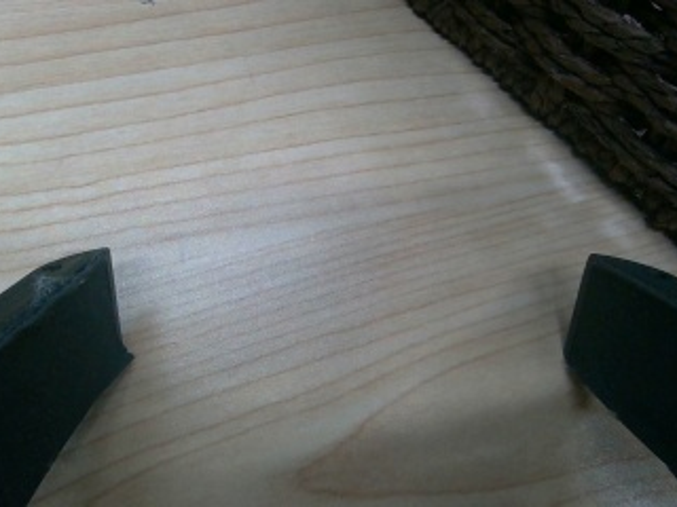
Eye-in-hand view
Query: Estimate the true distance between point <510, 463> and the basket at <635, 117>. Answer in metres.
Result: Around 0.118 m.
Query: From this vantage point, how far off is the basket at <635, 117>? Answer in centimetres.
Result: Somewhere near 15.9 cm.
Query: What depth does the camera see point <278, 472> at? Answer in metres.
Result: It's 0.118 m away.
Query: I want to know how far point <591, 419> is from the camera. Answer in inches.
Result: Its depth is about 5.3 in.
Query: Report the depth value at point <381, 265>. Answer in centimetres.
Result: Looks like 14.7 cm.
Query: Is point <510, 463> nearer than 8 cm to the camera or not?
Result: No.
